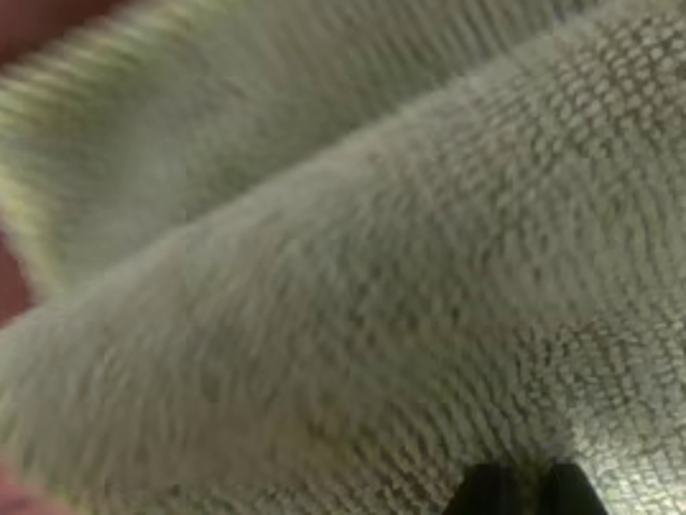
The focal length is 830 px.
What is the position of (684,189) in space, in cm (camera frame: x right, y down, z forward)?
(3.9, -0.8, 9.0)

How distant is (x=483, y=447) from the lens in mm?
96

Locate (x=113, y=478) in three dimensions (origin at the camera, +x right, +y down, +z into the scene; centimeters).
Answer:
(-2.4, 2.4, 9.8)

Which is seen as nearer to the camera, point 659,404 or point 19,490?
point 659,404

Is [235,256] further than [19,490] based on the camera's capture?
No

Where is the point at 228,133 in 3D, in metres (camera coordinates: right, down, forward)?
(-0.013, -0.014, 0.100)

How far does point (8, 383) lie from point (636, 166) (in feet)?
0.238

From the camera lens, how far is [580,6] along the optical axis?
9.1 centimetres

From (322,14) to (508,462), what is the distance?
0.056 meters

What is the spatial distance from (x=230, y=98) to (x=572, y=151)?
1.56 inches

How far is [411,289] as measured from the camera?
0.304 feet

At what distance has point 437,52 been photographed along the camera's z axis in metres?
0.095

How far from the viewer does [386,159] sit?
95mm

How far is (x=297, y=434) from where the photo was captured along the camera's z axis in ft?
0.315

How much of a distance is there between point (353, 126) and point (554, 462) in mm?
45

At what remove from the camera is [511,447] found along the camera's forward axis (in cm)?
9.5

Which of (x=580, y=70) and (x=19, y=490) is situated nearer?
(x=580, y=70)

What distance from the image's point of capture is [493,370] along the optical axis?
0.094 metres

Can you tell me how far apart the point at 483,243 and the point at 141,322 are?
0.125 feet

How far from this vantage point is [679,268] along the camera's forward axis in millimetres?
91
